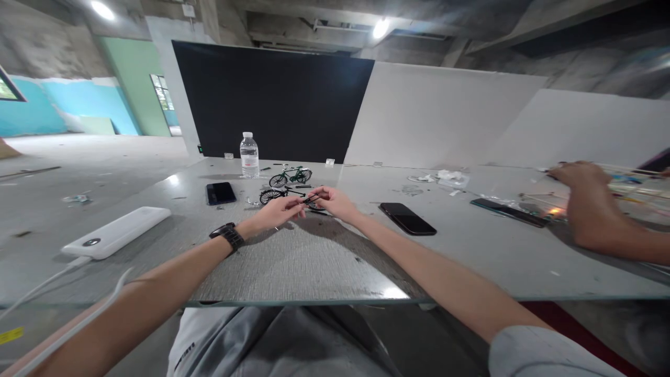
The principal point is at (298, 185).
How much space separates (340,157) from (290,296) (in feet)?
2.779

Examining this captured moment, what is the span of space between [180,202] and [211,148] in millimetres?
524

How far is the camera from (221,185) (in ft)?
1.823

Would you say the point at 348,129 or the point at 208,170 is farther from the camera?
the point at 348,129

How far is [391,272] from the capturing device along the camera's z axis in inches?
11.32

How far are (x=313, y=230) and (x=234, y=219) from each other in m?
0.195

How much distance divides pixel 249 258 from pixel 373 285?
21.5cm

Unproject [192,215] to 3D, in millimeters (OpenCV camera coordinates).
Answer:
(-262, 98, 400)

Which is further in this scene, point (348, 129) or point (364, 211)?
point (348, 129)

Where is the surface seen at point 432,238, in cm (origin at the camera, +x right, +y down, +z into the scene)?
(32.2, 16.8, 38.9)

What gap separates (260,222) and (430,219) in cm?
48.4

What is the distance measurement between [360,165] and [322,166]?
0.771 feet

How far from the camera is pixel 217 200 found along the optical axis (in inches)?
18.72

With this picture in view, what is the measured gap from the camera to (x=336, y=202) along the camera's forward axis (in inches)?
14.52

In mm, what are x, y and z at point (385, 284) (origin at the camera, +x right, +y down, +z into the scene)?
(143, 215, 266)

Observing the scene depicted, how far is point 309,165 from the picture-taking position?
0.905 m

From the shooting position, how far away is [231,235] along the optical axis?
0.282m

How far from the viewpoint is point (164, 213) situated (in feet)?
1.260

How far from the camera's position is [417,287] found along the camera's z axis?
266 mm

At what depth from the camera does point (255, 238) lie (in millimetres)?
342

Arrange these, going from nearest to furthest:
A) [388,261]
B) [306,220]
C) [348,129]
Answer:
[388,261]
[306,220]
[348,129]

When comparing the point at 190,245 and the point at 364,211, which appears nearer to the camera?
the point at 190,245

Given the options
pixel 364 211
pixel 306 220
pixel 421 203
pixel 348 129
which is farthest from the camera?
pixel 348 129
